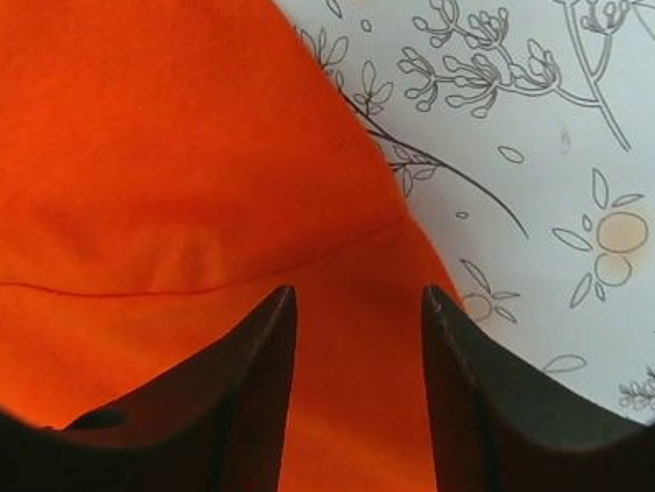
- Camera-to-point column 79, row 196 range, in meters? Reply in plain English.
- Somewhere near 0.171 m.
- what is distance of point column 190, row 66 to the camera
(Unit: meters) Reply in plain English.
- Estimated at 0.160 m.
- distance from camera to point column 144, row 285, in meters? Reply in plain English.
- That's 0.177 m.
